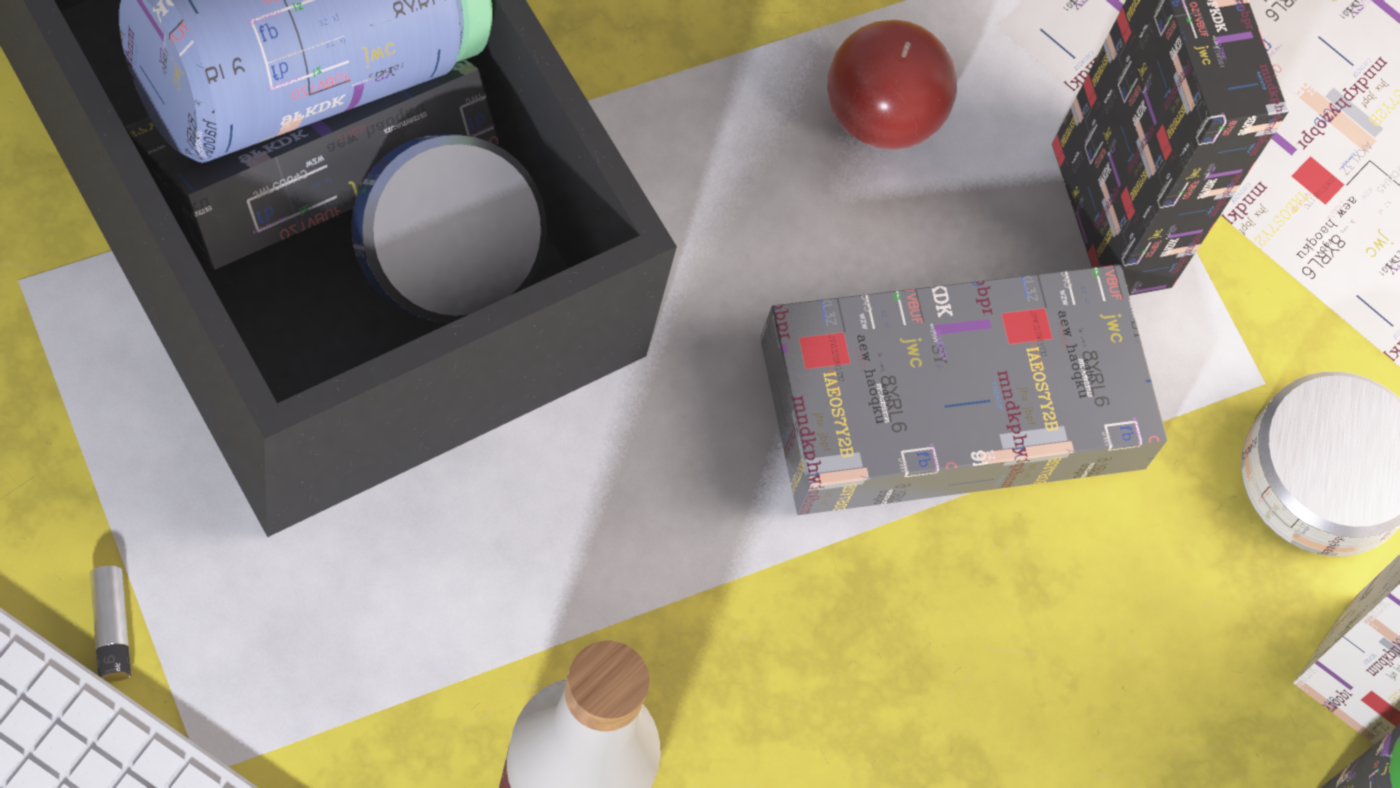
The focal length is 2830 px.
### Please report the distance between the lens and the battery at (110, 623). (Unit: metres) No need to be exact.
It's about 1.3 m away.

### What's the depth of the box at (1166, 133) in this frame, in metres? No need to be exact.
About 1.3 m.

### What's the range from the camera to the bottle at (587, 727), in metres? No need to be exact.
Somewhere near 1.1 m.

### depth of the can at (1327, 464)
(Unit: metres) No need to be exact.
Somewhere near 1.3 m.

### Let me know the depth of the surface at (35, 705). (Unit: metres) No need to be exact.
I'd estimate 1.2 m.

